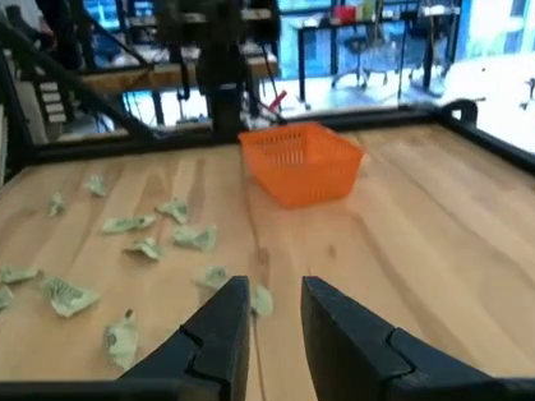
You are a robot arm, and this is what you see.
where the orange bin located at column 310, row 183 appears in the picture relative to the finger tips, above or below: above
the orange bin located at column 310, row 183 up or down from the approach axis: down
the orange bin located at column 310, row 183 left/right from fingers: right: 2.5 inches
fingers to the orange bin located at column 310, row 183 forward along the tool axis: 14.3 inches
